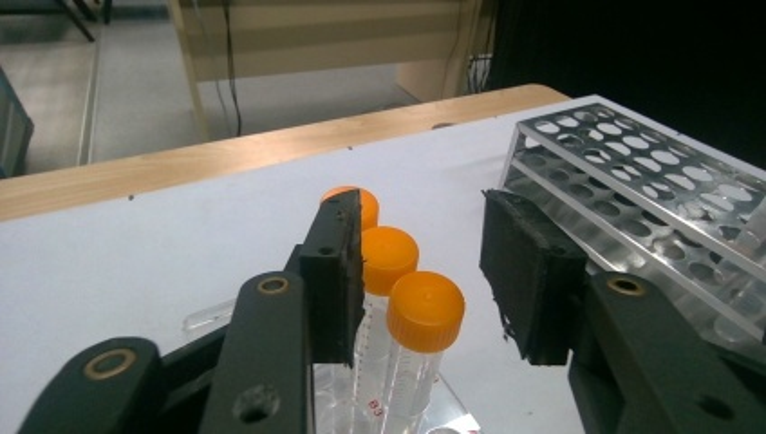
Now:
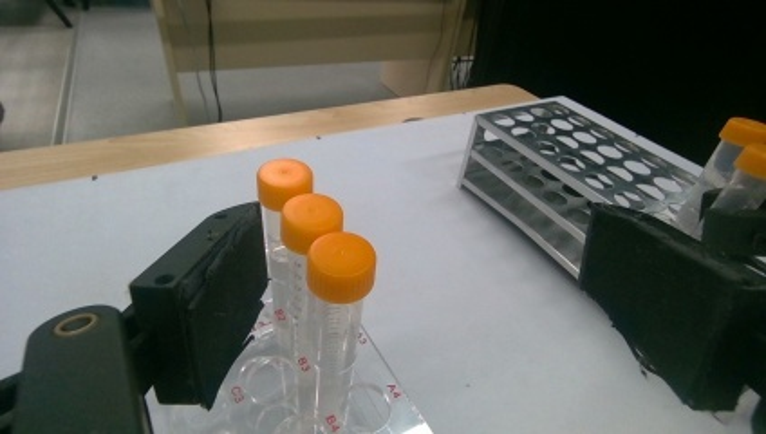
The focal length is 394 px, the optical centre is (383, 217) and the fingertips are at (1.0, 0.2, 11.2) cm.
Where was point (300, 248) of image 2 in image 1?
[376, 288]
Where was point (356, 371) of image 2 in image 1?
[428, 414]
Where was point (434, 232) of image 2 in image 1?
[477, 245]
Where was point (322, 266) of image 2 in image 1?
[405, 311]
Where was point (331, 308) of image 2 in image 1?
[410, 355]
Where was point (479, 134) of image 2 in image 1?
[521, 142]
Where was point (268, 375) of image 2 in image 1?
[334, 416]
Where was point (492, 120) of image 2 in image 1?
[534, 127]
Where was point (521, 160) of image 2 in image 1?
[565, 167]
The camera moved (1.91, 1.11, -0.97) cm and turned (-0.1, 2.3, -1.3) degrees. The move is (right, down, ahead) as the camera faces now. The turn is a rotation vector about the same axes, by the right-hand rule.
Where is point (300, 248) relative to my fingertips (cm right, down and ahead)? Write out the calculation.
In image 1: (376, 288)
Lens distortion: small
Without the rotation = (376, 288) rotated by (0.1, -2.3, 1.3) degrees = (359, 287)
Parallax in x = 359 − 300 = 59 px
Pixels from centre = 359 − 383 = -24 px
Depth = (focal length × move right − pixels from centre × move ahead) / parallax = (394 × 1.91 − (-24) × (-0.97)) / 59 = (752.54 − 23.28) / 59 = 729.26 / 59 = 12.4 cm
Right of the camera = (x − centre x) × depth / focal length = (300 − 383) × 12.4 / 394 = -2.6 cm
Down from the camera = (y − centre y) × depth / focal length = (248 − 217) × 12.4 / 394 = 1.0 cm
Offset = (right, down, depth) − fingertips = (-2.6, 1.0, 12.4) − (1.0, 0.2, 11.2) = (-3.6, 0.8, 1.2) cm
Between the fingers? maybe
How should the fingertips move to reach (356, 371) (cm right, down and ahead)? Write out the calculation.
In image 1: (428, 414)
Lens distortion: small
Without the rotation = (428, 414) rotated by (0.1, -2.3, 1.3) degrees = (408, 413)
Parallax in x = 408 − 356 = 52 px
Pixels from centre = 408 − 383 = 25 px
Depth = (focal length × move right − pixels from centre × move ahead) / parallax = (394 × 1.91 − 25 × (-0.97)) / 52 = (752.54 − (-24.25)) / 52 = 776.79 / 52 = 14.9 cm
Right of the camera = (x − centre x) × depth / focal length = (356 − 383) × 14.9 / 394 = -1.0 cm
Down from the camera = (y − centre y) × depth / focal length = (371 − 217) × 14.9 / 394 = 5.8 cm
Offset = (right, down, depth) − fingertips = (-1.0, 5.8, 14.9) − (1.0, 0.2, 11.2) = (-2.0, 5.6, 3.7) cm
Between the fingers? no
